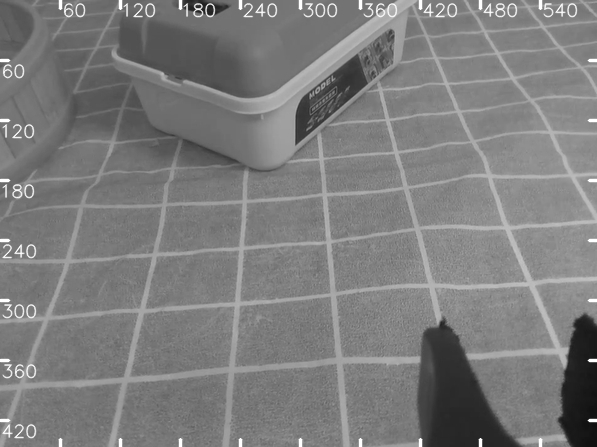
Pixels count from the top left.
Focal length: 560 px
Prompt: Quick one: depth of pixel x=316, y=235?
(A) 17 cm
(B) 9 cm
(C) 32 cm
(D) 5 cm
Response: C

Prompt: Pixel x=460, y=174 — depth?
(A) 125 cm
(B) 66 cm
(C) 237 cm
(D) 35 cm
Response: D

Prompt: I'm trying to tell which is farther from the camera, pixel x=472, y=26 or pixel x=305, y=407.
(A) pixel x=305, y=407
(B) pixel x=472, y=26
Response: B

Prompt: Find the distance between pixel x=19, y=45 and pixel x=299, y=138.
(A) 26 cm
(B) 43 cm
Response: A

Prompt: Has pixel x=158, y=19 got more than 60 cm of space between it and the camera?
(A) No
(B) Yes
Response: A

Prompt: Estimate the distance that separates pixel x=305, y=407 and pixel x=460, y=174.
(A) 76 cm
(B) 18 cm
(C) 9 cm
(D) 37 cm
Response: B

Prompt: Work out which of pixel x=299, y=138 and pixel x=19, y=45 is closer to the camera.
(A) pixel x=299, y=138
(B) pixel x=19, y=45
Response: A

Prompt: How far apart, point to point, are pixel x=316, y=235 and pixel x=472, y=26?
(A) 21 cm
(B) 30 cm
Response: B

